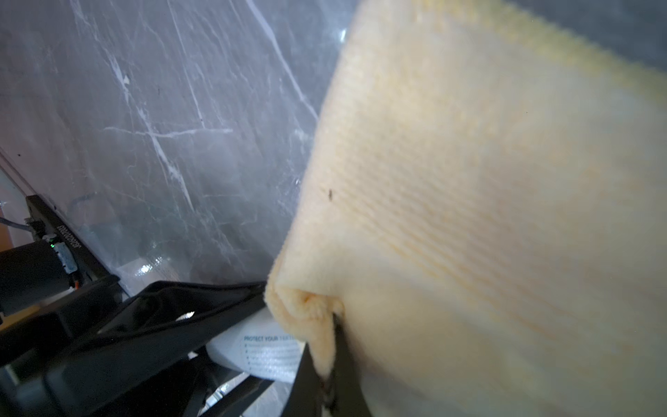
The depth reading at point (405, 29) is 0.06m.
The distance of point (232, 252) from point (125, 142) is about 0.11m.
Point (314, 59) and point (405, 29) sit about 0.04m from each other.
